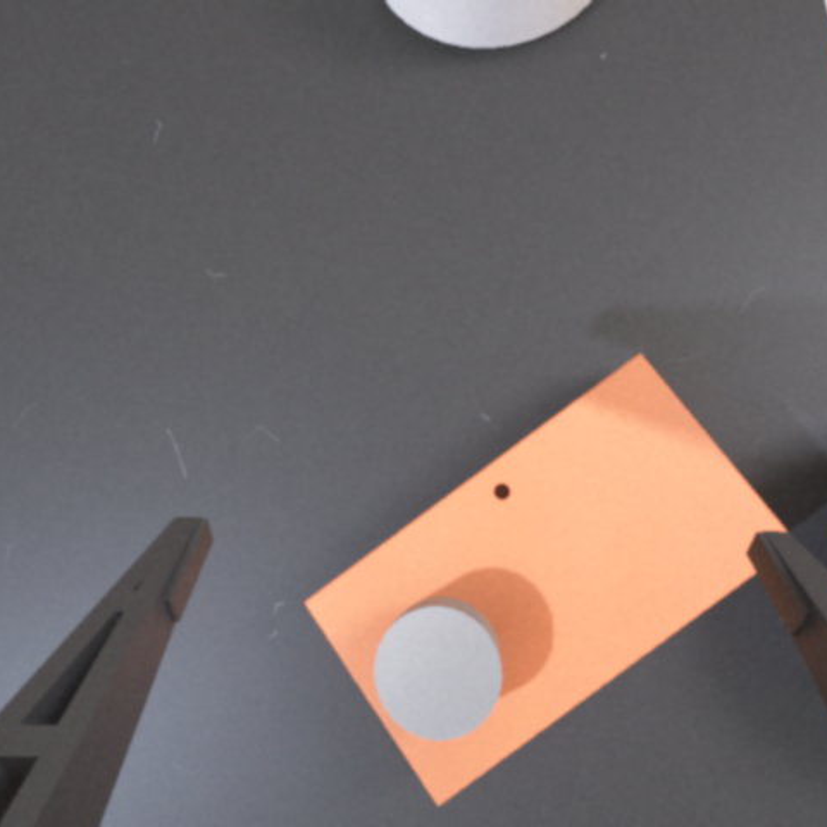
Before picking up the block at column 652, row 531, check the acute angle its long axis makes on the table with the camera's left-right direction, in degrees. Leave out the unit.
36
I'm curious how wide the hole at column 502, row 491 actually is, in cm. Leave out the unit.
0.5
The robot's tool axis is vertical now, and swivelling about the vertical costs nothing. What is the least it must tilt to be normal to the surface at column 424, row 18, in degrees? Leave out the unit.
90
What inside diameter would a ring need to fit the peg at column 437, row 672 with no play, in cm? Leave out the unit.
3.1
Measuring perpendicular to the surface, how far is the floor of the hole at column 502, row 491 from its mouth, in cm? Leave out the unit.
0.8
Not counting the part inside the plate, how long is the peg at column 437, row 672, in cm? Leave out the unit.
1.3
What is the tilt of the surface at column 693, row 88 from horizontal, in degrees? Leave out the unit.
0
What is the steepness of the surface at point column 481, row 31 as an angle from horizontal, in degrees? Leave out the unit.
90
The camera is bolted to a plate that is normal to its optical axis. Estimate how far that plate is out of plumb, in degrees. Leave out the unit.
80
